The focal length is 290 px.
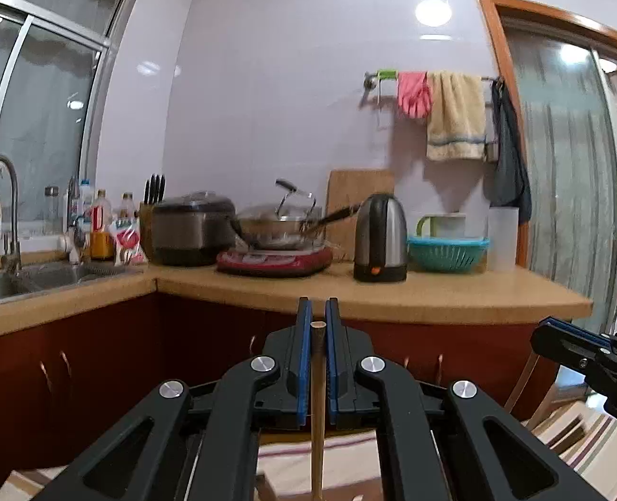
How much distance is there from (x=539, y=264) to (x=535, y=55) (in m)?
1.127

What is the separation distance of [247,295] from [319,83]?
3.152 ft

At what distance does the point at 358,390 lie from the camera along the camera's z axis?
0.071m

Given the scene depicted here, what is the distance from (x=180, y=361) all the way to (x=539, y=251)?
154.4 cm

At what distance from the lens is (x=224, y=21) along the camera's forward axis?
1.234 m

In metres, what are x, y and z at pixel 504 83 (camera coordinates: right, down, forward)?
(0.765, -0.642, 0.817)

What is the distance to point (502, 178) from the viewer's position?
2.781ft

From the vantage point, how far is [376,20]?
100.0cm

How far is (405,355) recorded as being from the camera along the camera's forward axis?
56.5 centimetres

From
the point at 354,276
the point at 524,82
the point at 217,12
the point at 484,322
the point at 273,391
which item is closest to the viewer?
the point at 273,391

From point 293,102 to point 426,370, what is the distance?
1.138 m

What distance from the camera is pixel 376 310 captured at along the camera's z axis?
0.569 meters

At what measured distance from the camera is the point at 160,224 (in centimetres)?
87.6

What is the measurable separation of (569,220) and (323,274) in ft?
4.145

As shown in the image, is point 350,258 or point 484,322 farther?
point 350,258

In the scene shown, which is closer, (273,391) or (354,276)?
(273,391)

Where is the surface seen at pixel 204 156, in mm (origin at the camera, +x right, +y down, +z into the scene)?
(-515, -454, 1327)

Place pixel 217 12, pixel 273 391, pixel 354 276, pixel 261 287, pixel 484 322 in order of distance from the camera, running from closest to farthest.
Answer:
pixel 273 391, pixel 484 322, pixel 261 287, pixel 354 276, pixel 217 12

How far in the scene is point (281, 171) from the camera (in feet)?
3.971

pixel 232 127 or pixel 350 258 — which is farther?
pixel 232 127

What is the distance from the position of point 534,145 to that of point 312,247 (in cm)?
119.9

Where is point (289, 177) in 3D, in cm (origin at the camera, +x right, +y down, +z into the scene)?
(-8.0, -30.6, 120.1)

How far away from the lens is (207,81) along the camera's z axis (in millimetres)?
1294
